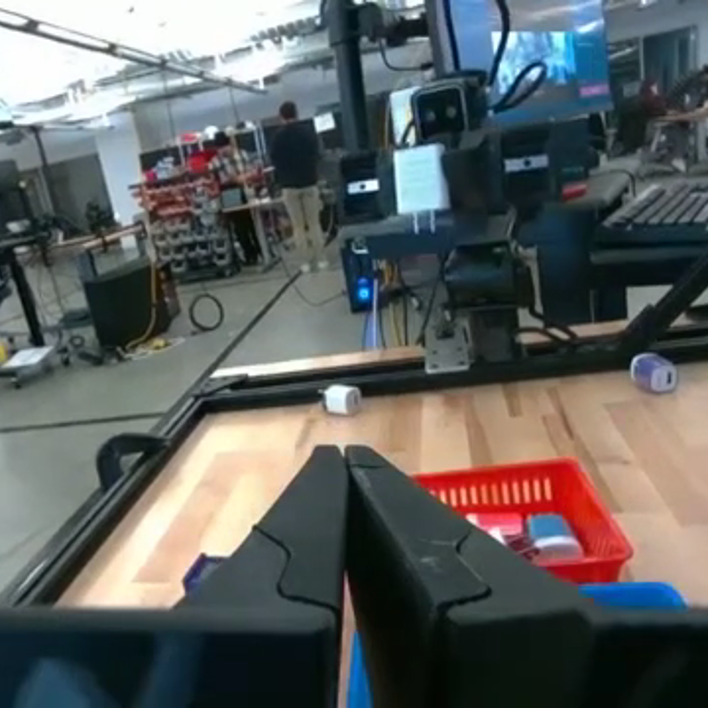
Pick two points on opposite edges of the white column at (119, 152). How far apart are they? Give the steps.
True span ~ 81.3 cm
Edge pixels: (112, 116), (132, 217)
Span in pixels = sqrt((132 - 112)**2 + (217 - 116)**2) = 103 px
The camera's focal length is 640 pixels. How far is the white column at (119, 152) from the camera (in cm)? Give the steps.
Distance = focal length * true span / span in pixels = 640 * 81.3 / 103 = 505.2 cm
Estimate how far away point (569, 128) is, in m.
1.201
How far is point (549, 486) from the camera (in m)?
0.437
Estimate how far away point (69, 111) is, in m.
5.079
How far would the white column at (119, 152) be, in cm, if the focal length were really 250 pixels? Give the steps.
Distance = focal length * true span / span in pixels = 250 * 81.3 / 103 = 197.3 cm
